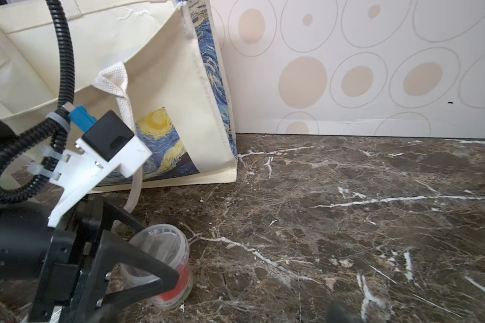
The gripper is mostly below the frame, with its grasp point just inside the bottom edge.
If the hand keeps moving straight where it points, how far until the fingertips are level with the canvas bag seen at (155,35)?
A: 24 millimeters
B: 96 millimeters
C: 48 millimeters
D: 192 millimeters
D: 192 millimeters
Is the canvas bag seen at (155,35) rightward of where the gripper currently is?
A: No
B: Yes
A: No
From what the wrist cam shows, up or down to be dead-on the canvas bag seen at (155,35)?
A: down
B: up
B: up
